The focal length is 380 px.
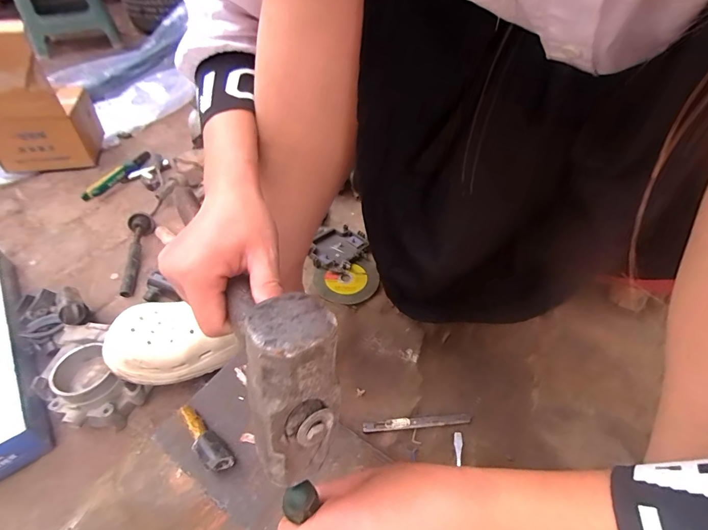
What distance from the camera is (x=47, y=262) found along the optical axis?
0.637 metres

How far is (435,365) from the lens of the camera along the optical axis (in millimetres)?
497

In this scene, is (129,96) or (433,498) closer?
(433,498)

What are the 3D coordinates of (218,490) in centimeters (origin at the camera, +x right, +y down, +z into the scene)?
(-12.1, 20.2, 33.8)

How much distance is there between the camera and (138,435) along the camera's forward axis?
0.434 metres

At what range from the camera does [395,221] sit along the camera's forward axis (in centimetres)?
36.5

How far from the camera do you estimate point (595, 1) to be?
0.602 ft

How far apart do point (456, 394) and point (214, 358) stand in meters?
0.298

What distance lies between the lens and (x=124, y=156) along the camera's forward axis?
88.4 cm

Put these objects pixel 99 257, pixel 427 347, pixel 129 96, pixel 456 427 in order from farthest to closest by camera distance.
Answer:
pixel 129 96 → pixel 99 257 → pixel 427 347 → pixel 456 427

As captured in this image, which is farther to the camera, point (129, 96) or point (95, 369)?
point (129, 96)

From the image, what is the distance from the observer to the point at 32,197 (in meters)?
0.767

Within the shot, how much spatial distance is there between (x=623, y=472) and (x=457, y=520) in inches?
3.52

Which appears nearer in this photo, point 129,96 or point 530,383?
point 530,383

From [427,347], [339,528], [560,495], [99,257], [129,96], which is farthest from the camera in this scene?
[129,96]

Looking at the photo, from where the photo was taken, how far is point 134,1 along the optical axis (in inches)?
64.67

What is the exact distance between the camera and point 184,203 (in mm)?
382

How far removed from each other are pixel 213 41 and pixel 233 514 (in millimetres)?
402

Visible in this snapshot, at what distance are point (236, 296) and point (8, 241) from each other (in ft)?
2.201

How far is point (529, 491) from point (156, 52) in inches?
57.01

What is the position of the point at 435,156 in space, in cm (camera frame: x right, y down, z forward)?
(7.2, -9.6, 33.6)

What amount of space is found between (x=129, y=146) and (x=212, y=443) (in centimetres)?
84.8

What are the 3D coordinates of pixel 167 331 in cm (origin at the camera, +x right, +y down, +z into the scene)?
(-21.3, 7.6, 43.2)
